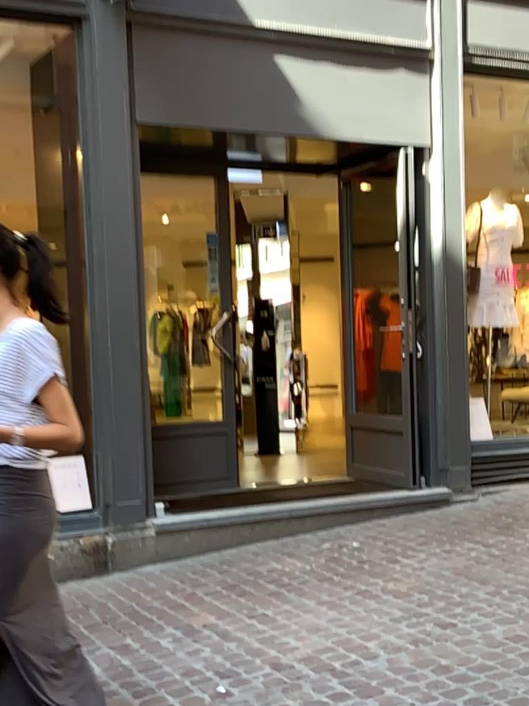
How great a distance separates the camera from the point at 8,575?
2982 millimetres

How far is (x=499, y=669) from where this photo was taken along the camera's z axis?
386 cm

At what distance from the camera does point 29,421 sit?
9.80 feet

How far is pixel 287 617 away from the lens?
4873mm

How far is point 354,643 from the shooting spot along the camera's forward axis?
4370mm
